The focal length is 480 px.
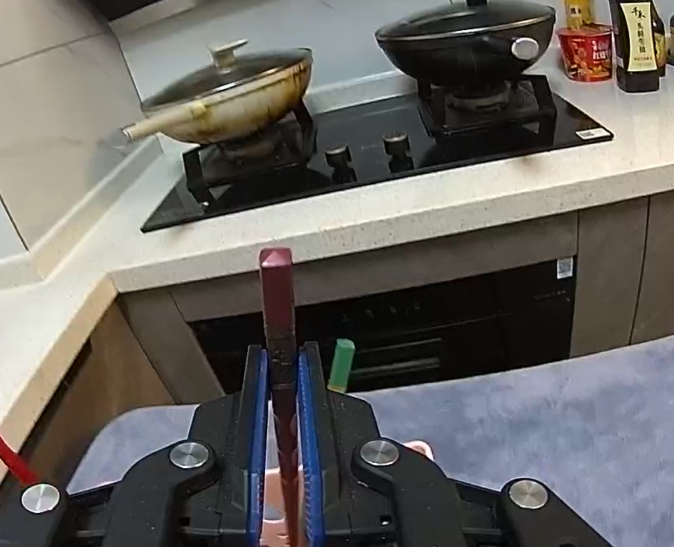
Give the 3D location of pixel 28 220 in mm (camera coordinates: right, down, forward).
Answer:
(-499, -82, 661)

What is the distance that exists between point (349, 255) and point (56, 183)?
54.4 cm

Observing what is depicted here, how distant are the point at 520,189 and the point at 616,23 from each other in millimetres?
491

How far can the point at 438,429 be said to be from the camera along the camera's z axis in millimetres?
384

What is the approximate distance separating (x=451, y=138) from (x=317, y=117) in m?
0.377

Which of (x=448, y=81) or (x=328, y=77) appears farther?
(x=328, y=77)

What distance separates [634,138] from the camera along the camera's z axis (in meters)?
0.599

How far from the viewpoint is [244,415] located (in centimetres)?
9.2

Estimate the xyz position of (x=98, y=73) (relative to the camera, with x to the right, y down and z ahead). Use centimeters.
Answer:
(-52.0, -43.9, 89.7)

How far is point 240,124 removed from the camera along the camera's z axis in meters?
0.718

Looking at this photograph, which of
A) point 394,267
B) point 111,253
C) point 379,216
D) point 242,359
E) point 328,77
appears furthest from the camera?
point 328,77

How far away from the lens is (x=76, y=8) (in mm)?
816

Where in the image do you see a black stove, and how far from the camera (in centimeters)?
(382,165), 70.6 centimeters

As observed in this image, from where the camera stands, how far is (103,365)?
0.621 m

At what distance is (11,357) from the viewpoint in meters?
0.505

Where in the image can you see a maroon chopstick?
(277, 296)

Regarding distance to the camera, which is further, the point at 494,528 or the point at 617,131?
the point at 617,131

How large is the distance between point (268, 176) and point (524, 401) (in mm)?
558

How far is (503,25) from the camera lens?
0.596 m
